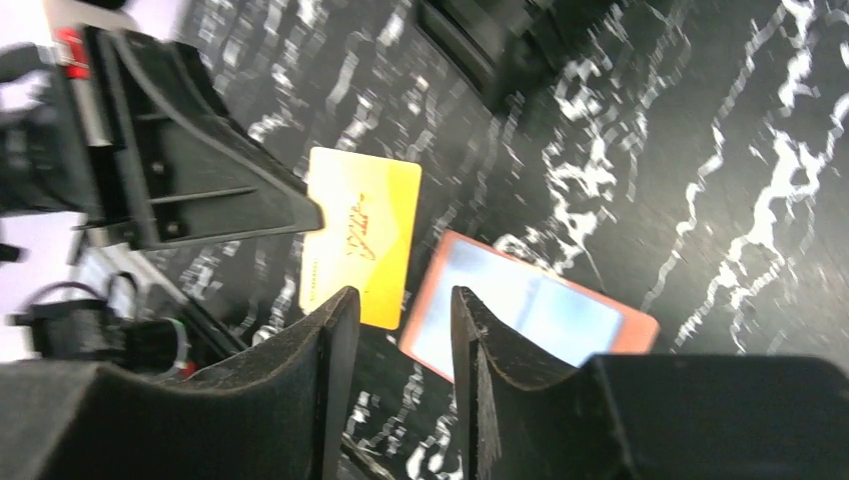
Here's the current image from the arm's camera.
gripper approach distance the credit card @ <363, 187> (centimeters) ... 6.7
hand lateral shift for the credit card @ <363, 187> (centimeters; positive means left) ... +2.0
